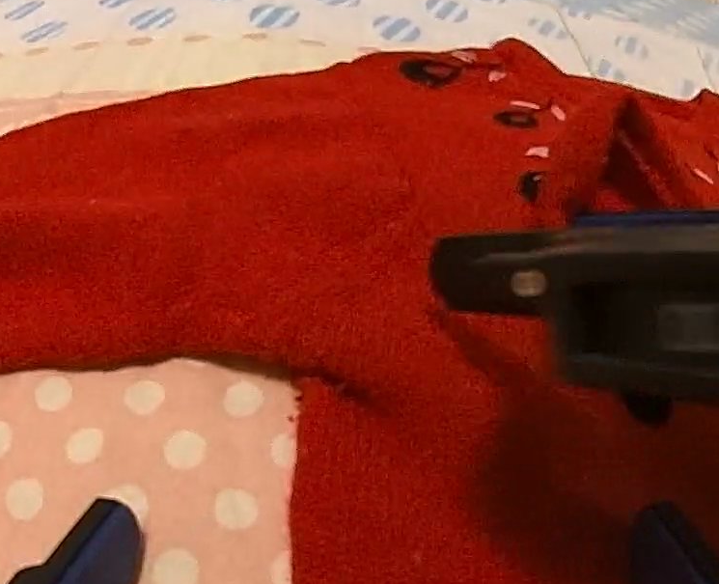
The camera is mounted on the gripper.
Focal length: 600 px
the red knitted sweater at (x=203, y=255) observed depth - 0.161 meters.
